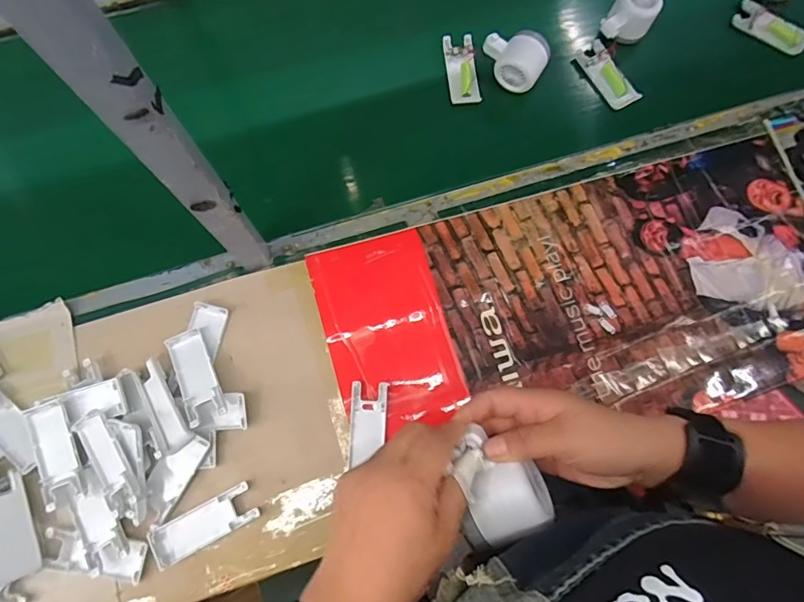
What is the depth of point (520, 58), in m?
0.619
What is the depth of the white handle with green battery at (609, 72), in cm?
66.1
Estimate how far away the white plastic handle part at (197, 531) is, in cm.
49.7
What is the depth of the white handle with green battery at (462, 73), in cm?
65.8
